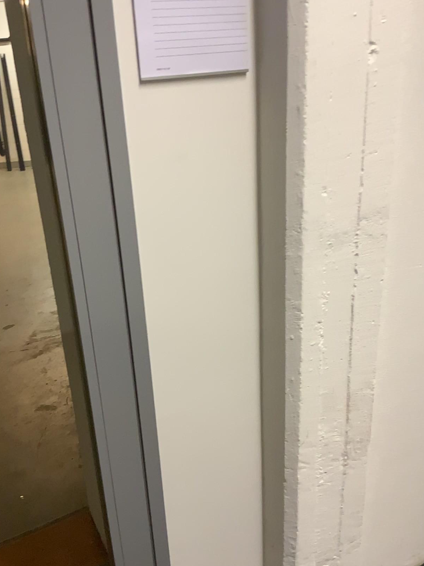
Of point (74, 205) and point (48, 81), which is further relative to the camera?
point (74, 205)

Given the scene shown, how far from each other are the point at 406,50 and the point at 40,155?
27.6 inches

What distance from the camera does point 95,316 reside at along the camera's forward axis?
1.05 m

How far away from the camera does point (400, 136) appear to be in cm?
111

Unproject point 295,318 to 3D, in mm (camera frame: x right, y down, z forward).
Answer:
(171, 73, 1150)

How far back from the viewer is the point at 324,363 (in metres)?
1.23

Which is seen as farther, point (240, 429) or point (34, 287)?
point (34, 287)

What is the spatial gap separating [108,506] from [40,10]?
40.1 inches

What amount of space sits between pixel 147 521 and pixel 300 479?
37 cm

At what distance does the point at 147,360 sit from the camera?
115 centimetres

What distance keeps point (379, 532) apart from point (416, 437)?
1.02 ft

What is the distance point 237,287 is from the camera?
1198 mm

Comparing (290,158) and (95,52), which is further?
(290,158)

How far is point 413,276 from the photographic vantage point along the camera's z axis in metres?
1.31

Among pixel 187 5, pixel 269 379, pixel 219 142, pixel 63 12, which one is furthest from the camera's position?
pixel 269 379

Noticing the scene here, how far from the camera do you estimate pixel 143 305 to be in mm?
1094

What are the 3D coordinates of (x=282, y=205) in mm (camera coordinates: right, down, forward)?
(137, -151, 1095)

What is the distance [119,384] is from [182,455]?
0.89 feet

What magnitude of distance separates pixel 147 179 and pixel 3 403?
2.65m

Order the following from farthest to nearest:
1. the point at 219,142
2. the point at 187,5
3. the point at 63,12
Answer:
the point at 219,142
the point at 187,5
the point at 63,12

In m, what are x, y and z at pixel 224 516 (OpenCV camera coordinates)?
(0.03, 0.59, 1.41)

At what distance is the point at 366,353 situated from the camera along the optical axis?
1.29 meters

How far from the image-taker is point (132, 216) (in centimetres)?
103
